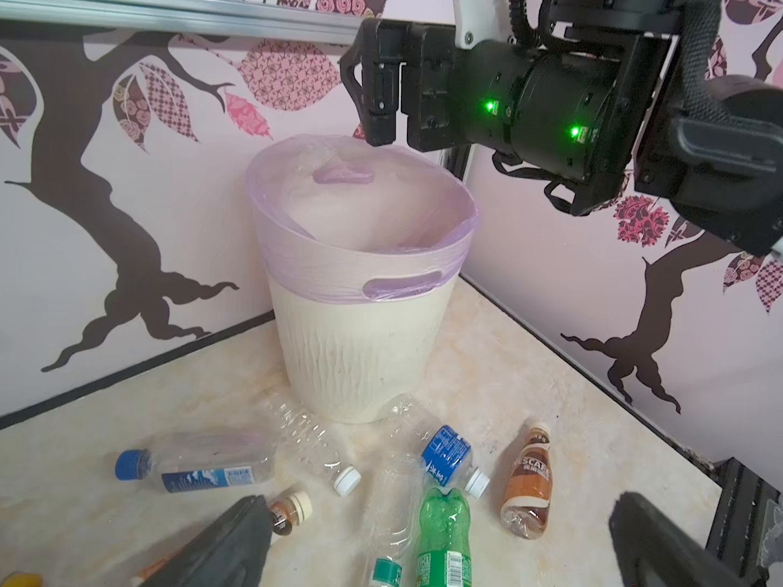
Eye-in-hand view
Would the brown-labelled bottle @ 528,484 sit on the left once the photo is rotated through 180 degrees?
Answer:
yes
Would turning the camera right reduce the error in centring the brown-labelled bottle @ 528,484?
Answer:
yes
